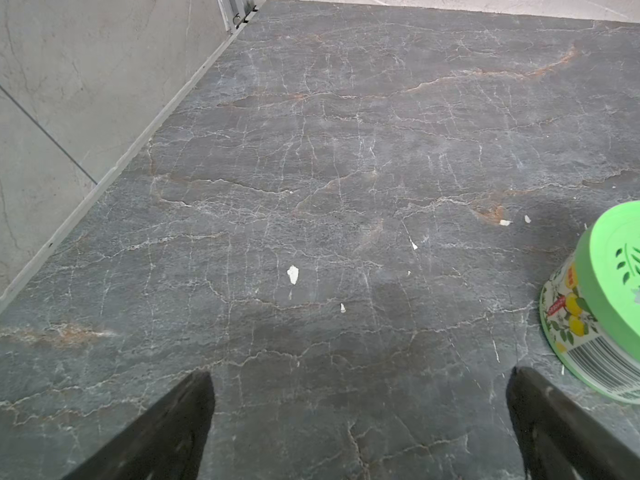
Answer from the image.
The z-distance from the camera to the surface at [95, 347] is 175 millimeters.
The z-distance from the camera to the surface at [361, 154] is 218 millimeters.
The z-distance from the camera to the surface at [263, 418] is 145 millimeters.
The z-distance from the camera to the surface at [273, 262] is 183 millimeters.
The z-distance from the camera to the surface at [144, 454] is 77 millimeters.
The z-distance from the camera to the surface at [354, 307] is 162 millimeters.
